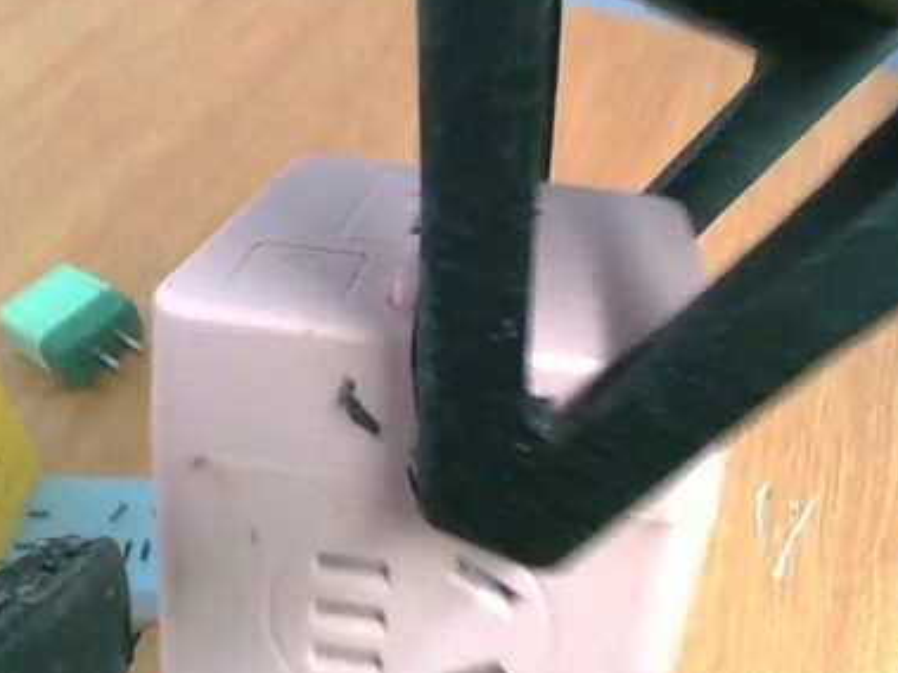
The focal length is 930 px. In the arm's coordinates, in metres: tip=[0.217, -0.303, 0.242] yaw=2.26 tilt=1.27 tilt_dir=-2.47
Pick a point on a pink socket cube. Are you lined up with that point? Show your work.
Pink socket cube: at (335, 633)
Where the gripper would land if lowered vertically: (515, 593)
Gap right in the picture ≈ -0.019 m
Gap up in the picture ≈ -0.001 m
Picture right, in the arm's axes = (cos(yaw), sin(yaw)) = (cos(2.26), sin(2.26)) = (-0.636, 0.772)
Picture up, in the arm's axes = (-sin(yaw), cos(yaw)) = (-0.772, -0.636)
Move = gap right × picture right + gap up × picture up = -0.019 × (-0.636, 0.772) + (-0.001) × (-0.772, -0.636) = (0.013, -0.014) m
New position = tip + move = (0.217, -0.303) + (0.013, -0.014) = (0.230, -0.317) m
Distance to move = √(0.013² + (-0.014)²) = 0.019 m
Lined up (within 0.02 m)? 0.019 < 0.02, so yes
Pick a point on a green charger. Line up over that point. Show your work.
Green charger: at (67, 321)
Where the gripper would land if lowered vertically: (515, 593)
Gap right in the picture ≈ -0.183 m
Gap up in the picture ≈ 0.220 m
Picture right, in the arm's axes = (cos(yaw), sin(yaw)) = (cos(2.26), sin(2.26)) = (-0.636, 0.772)
Picture up, in the arm's axes = (-sin(yaw), cos(yaw)) = (-0.772, -0.636)
Move = gap right × picture right + gap up × picture up = -0.183 × (-0.636, 0.772) + 0.220 × (-0.772, -0.636) = (-0.053, -0.281) m
New position = tip + move = (0.217, -0.303) + (-0.053, -0.281) = (0.164, -0.584) m
Distance to move = √((-0.053)² + (-0.281)²) = 0.286 m
Lined up to begin with (within 0.02 m)? 0.286 ≥ 0.02, so no
